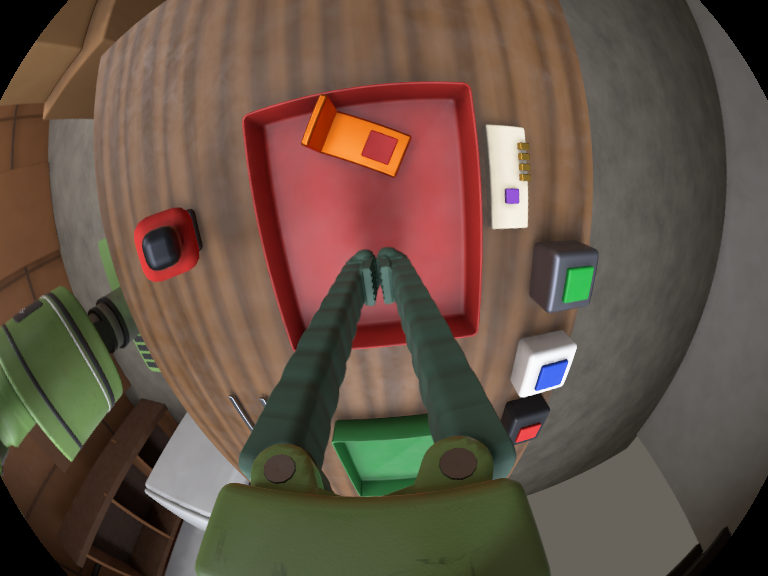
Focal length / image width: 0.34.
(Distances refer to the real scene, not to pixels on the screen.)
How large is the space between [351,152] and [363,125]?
1.25 inches

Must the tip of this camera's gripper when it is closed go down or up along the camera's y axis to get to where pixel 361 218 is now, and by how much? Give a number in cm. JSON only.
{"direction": "up", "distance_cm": 6.1}

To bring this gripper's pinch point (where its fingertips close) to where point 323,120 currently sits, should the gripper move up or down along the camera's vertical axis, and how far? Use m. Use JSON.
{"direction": "up", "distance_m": 0.135}

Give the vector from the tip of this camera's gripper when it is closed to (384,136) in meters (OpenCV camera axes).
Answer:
(0.006, -0.137, -0.006)

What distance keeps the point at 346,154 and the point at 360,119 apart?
41mm

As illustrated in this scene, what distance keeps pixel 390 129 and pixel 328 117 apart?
0.213 ft

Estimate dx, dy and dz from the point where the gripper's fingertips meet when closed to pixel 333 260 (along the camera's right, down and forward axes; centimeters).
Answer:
(-5.3, -1.7, 6.0)

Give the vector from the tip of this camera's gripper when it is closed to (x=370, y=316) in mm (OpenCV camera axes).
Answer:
(-12, 51, 90)

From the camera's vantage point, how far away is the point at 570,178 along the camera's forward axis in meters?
0.253

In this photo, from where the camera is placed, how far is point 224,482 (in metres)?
0.950

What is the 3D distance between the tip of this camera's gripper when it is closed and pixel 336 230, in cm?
8.3

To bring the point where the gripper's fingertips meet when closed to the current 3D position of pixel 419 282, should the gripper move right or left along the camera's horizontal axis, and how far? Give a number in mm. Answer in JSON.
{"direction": "right", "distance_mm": 28}

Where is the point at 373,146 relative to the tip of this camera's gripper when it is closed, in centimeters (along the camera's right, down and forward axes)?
(-0.5, -12.7, -0.2)

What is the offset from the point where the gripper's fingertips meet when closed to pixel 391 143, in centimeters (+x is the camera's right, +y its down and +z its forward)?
(1.3, -13.0, -0.3)

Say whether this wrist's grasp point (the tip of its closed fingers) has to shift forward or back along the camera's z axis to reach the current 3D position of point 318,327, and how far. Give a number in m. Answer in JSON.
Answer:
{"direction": "back", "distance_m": 0.107}

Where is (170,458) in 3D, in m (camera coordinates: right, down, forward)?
(-1.409, 1.125, 1.008)

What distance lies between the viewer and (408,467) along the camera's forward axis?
1.593 ft

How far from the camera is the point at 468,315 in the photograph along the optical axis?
30.9 cm

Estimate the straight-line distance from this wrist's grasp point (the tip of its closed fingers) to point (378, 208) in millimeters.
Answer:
81

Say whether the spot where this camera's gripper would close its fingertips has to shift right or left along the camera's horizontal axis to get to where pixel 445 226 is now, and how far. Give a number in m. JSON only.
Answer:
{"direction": "right", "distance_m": 0.075}
